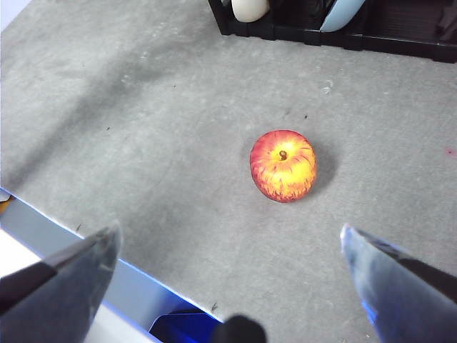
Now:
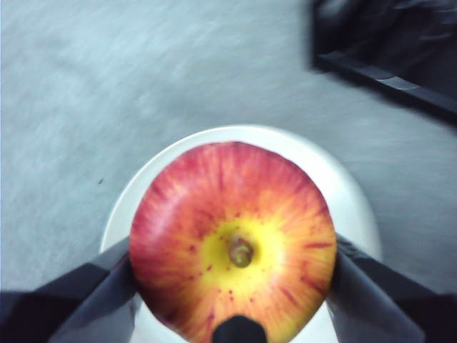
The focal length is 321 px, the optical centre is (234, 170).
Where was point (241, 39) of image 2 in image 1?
[179, 29]
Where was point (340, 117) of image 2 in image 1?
[242, 54]
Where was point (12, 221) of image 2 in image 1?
[58, 163]
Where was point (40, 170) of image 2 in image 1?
[69, 133]
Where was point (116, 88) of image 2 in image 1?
[106, 77]
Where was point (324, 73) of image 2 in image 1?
[230, 34]
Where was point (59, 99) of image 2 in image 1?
[71, 93]
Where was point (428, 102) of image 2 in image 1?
[283, 30]
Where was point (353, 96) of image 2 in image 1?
[248, 41]
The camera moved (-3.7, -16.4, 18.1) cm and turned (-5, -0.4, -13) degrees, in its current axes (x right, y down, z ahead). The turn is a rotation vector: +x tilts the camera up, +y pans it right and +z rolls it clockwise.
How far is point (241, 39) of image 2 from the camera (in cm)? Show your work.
Match in image 1: (179, 29)
Lens distortion: small
Without the rotation = (179, 29) rotated by (5, 0.4, 13) degrees = (217, -15)
Disparity in y = -15 - 39 = -54 px
Pixels from centre = -15 - 170 = -185 px
Depth = (focal length × move down - pixels from centre × move ahead) / disparity = (321 × (-16.4) - (-185) × 18.1) / (-54) = (-5264.4 - (-3348.5)) / (-54) = -1915.9 / (-54) = 35.5 cm
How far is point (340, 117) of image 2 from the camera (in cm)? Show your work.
Match in image 1: (242, 54)
Lens distortion: small
Without the rotation = (242, 54) rotated by (5, 0.4, 13) degrees = (275, 27)
Disparity in y = 27 - 117 = -90 px
Pixels from centre = 27 - 170 = -143 px
Depth = (focal length × move down - pixels from centre × move ahead) / disparity = (321 × (-16.4) - (-143) × 18.1) / (-90) = (-5264.4 - (-2588.3)) / (-90) = -2676.1 / (-90) = 29.7 cm
